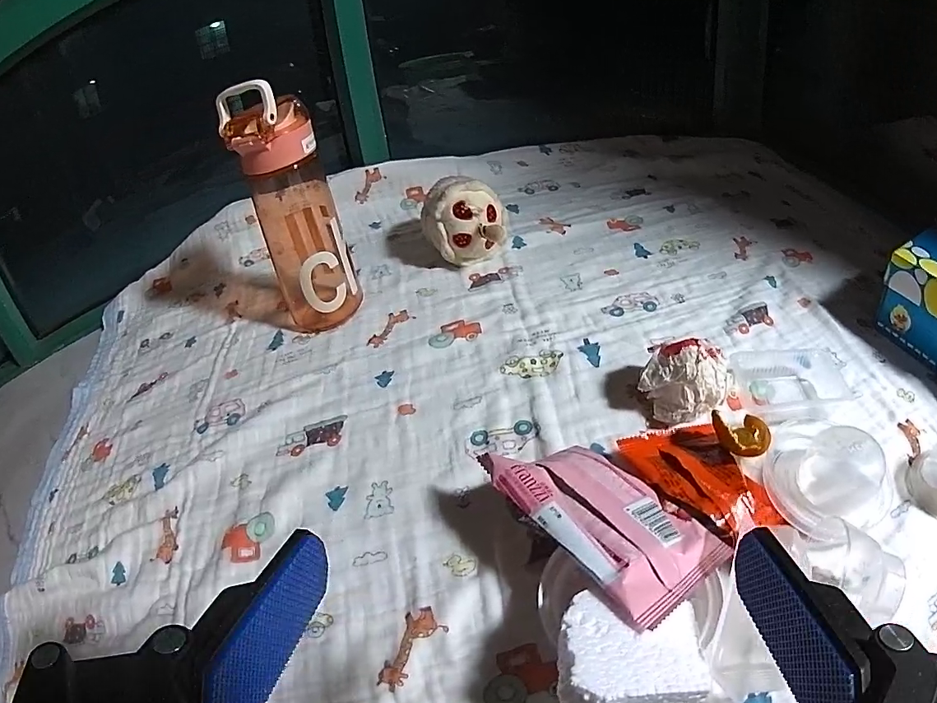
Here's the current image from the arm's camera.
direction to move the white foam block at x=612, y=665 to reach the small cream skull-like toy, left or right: left
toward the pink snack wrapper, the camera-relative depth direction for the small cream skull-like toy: closer
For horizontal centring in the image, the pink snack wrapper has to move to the left.
